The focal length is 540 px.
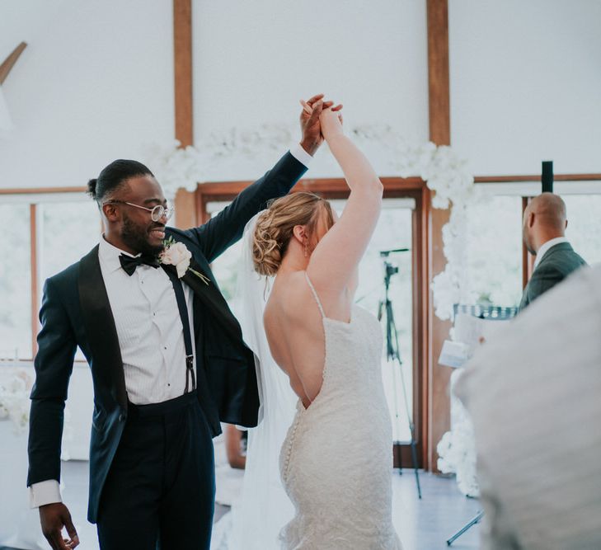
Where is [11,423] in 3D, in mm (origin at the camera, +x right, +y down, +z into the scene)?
(-1706, 878, 3203)

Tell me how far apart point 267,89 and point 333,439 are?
4032 mm

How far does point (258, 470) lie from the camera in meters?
2.01

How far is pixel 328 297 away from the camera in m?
1.44

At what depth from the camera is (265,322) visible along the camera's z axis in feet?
5.07

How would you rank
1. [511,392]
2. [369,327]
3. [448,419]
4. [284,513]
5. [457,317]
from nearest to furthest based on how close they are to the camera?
[511,392]
[369,327]
[284,513]
[457,317]
[448,419]

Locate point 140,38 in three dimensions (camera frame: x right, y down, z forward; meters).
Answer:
(-1.48, -2.19, 5.02)

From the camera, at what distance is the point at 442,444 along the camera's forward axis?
13.7ft

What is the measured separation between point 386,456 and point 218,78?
425cm

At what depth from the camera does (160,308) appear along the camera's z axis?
1.76m

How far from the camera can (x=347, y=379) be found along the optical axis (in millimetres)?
1481

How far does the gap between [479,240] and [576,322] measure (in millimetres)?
4487

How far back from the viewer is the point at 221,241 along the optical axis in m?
2.07

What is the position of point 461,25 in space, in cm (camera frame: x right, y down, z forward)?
(139, -215, 467)

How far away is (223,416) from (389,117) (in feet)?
11.8

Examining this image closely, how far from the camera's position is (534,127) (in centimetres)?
460

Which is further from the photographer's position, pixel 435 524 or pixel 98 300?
pixel 435 524

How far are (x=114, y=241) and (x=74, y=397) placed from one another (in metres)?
3.81

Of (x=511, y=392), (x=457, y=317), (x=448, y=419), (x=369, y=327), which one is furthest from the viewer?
(x=448, y=419)

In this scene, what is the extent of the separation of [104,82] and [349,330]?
452 centimetres

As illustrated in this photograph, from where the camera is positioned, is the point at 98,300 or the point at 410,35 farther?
the point at 410,35

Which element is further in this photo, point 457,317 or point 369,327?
point 457,317

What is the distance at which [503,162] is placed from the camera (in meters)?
4.66
